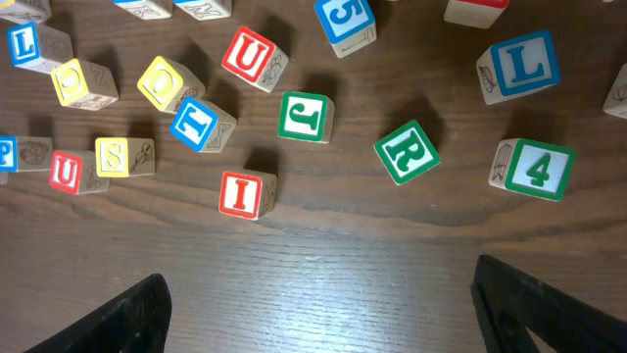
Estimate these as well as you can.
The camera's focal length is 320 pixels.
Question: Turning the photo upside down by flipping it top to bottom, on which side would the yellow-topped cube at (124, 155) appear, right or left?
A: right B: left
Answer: B: left

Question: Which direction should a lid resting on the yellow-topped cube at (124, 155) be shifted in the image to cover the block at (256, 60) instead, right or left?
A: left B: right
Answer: B: right

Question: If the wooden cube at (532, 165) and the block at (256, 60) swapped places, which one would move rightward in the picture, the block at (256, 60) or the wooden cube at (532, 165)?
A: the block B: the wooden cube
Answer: A: the block

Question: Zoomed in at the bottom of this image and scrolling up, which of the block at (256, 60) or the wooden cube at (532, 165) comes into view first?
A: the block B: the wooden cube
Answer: B: the wooden cube

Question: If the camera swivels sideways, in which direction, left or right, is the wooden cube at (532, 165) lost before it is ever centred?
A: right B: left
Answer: B: left

